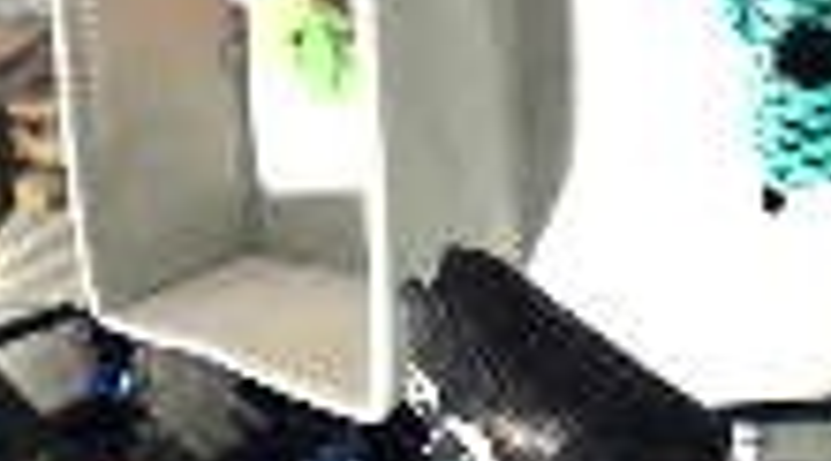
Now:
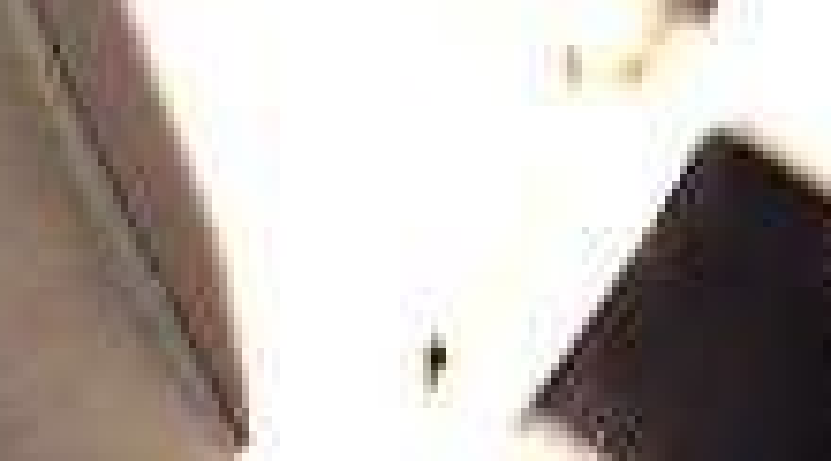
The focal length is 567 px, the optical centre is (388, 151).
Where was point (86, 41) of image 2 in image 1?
[537, 65]
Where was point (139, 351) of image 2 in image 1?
[512, 205]
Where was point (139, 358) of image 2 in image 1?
[512, 208]
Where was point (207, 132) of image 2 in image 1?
[589, 121]
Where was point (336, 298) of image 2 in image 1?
[616, 200]
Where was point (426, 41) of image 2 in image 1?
[693, 118]
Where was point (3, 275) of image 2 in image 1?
[497, 150]
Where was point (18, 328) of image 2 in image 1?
[496, 174]
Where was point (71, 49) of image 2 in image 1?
[525, 65]
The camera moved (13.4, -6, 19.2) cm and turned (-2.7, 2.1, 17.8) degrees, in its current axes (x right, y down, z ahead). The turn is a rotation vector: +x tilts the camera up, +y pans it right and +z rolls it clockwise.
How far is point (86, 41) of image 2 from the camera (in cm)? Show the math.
Same point in image 1: (537, 65)
Lens distortion: too large to triangulate
Depth by eye ≈ 13.6 cm
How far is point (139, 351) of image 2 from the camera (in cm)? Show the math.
Same point in image 1: (512, 205)
Lens distortion: too large to triangulate
Depth by eye ≈ 14.3 cm
